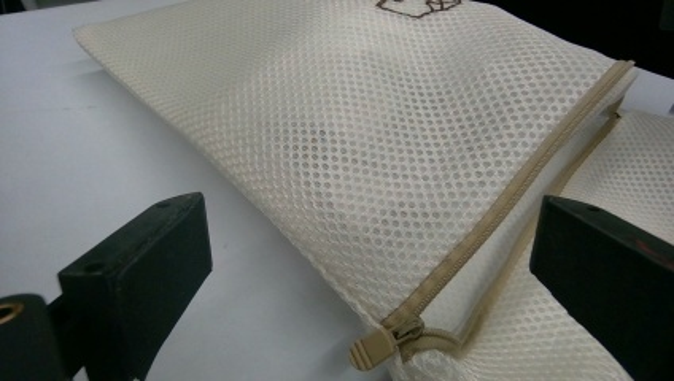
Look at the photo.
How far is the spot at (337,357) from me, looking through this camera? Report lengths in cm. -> I'd say 14.0 cm.
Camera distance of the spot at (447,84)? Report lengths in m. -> Roughly 0.193 m.
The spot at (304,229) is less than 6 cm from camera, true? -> Nope.
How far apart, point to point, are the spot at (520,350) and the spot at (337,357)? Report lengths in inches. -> It's about 3.0 in.
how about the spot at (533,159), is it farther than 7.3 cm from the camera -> Yep.
